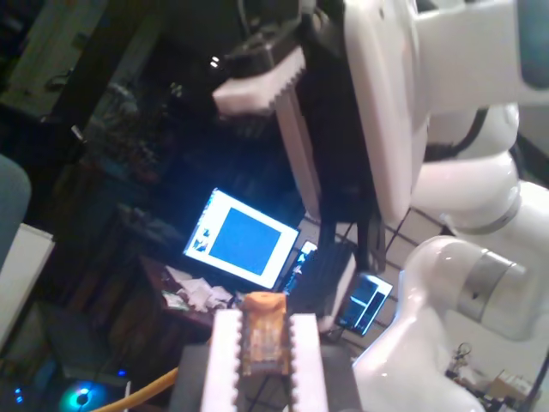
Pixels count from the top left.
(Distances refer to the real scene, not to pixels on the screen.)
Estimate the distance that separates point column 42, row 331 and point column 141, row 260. 0.40 m
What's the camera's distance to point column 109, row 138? 2.87 m
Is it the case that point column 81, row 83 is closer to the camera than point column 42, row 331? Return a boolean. false
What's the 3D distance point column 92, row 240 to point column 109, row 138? 0.78 m
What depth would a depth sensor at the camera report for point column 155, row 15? 2.85 m
